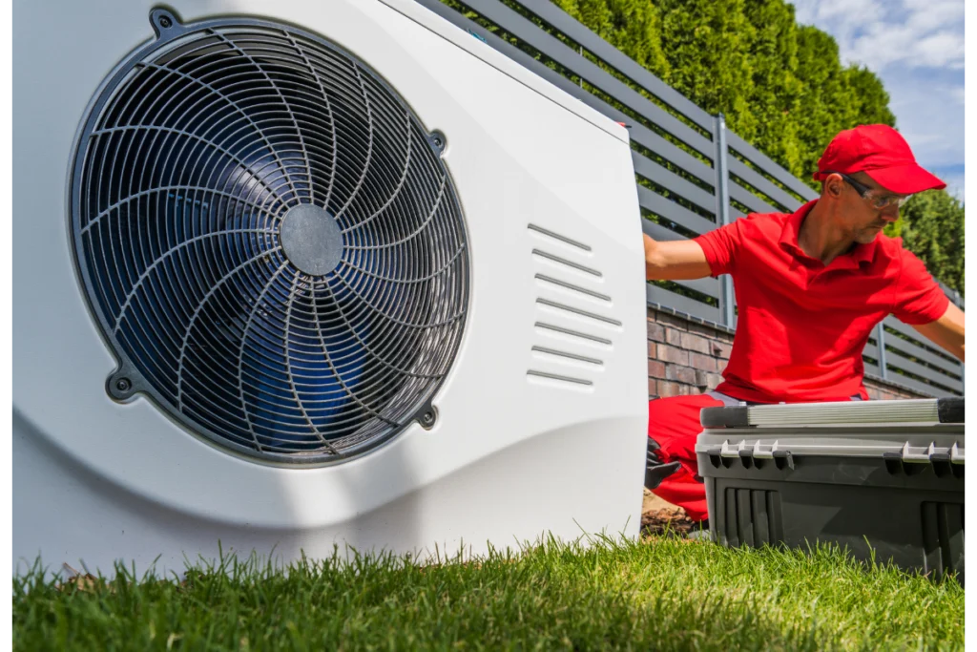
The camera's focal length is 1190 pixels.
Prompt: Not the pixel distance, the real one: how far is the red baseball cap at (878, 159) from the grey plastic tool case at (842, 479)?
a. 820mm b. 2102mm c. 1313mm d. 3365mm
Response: a

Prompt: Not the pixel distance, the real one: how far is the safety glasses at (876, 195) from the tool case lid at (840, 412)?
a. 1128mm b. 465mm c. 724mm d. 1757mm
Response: c

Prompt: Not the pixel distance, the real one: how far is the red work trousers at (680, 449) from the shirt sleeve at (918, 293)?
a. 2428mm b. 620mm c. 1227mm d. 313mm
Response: b

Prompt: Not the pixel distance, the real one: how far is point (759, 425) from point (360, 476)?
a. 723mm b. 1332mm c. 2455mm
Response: a

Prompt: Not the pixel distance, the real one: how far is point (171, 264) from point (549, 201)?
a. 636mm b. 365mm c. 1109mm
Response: a

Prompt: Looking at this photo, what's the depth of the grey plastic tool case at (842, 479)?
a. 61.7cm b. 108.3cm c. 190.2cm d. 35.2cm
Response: c

